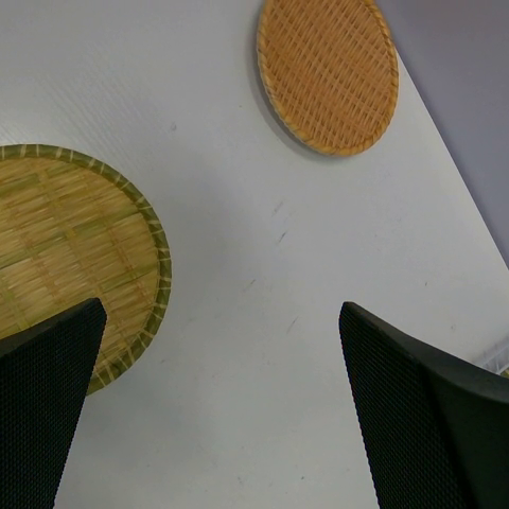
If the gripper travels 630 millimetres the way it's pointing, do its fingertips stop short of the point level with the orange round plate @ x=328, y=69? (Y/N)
N
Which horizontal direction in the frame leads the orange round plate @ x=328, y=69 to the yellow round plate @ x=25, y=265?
left
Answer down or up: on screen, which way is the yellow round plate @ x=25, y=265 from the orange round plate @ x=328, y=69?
down
